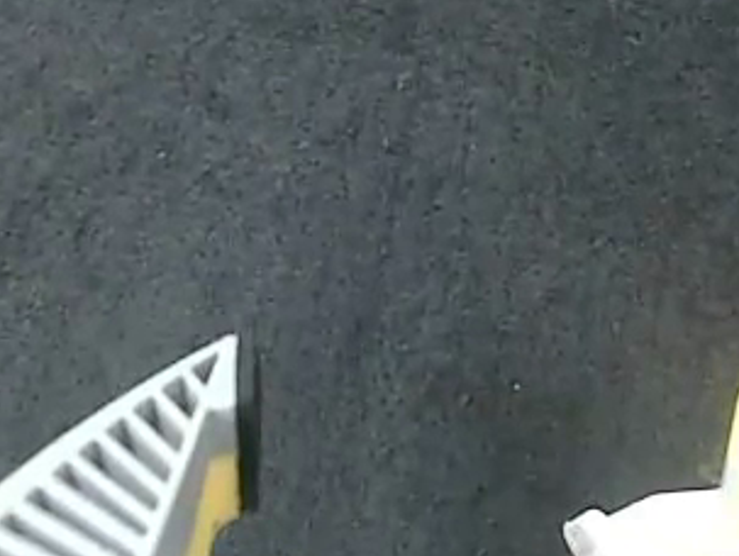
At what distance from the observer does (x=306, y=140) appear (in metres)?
0.196

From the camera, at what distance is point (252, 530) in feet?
0.571

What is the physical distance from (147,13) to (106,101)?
0.066 feet

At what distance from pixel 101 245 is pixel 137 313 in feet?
0.049

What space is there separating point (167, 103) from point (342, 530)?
0.083m

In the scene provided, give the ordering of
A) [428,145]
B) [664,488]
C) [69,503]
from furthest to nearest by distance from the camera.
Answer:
[428,145], [664,488], [69,503]

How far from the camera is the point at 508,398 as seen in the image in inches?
6.98

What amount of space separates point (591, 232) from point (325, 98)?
0.053 meters

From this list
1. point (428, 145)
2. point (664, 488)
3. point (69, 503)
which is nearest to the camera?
point (69, 503)

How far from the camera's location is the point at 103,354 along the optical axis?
0.186 metres

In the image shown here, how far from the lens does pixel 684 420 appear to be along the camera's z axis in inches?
6.84

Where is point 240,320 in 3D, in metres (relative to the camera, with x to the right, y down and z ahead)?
(-0.022, 0.007, 0.186)

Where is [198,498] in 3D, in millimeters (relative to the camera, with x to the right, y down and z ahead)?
(-17, 21, 108)

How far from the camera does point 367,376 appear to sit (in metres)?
0.181

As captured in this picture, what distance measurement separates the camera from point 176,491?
4.06 inches

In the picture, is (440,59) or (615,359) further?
(440,59)

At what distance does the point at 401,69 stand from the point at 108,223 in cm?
5.9

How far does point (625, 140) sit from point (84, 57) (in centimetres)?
10.1

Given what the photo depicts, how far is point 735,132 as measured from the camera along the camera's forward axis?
0.620 ft

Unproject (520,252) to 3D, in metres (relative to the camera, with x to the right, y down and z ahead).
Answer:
(0.025, -0.004, 0.185)

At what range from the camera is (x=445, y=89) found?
7.76 inches

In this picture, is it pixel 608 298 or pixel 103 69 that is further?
pixel 103 69
